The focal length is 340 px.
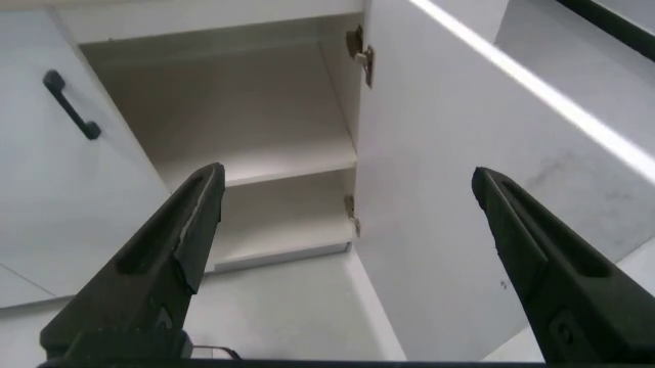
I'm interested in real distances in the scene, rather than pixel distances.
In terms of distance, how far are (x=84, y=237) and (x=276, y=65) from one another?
60.9 centimetres

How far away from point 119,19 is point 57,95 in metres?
0.136

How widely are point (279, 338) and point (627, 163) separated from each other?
2.739 ft

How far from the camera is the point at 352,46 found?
1.767ft

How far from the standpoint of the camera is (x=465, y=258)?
1.322ft

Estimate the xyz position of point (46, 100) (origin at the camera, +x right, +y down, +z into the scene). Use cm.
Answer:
(-38.1, -11.0, 45.4)

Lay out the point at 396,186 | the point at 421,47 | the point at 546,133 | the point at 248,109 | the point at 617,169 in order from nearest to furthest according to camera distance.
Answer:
the point at 617,169 → the point at 546,133 → the point at 421,47 → the point at 396,186 → the point at 248,109

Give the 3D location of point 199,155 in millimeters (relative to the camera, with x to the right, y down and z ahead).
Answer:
(-277, -56, 727)

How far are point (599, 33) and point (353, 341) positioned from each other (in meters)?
2.133

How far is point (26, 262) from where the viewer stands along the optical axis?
2.416ft

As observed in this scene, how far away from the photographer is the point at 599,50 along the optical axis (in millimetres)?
1757

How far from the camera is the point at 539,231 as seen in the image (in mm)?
92

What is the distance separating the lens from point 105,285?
7.3 cm

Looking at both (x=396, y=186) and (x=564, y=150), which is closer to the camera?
(x=564, y=150)

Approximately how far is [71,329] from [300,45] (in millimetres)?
993

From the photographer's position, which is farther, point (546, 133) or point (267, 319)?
point (267, 319)

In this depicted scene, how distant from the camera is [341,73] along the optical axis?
0.732 m

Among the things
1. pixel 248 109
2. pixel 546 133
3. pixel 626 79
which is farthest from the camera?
pixel 626 79

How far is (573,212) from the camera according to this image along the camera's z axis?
0.243m

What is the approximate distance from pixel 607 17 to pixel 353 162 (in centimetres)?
191.9

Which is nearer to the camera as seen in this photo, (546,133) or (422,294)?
(546,133)

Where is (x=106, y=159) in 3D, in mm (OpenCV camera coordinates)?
(-363, -36, 551)

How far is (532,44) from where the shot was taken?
5.998 feet
